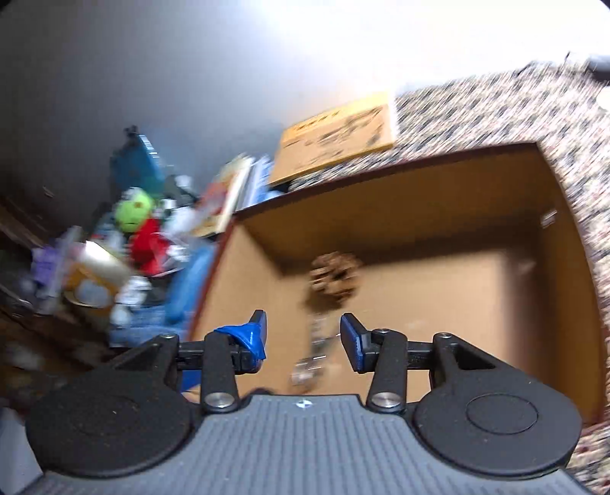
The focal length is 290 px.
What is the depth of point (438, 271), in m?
0.256
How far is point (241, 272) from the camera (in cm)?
31.0
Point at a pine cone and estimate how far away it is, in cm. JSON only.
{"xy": [333, 273], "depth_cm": 28.1}
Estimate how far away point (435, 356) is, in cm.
7.7
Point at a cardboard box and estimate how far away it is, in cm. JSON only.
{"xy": [358, 128], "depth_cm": 45.2}
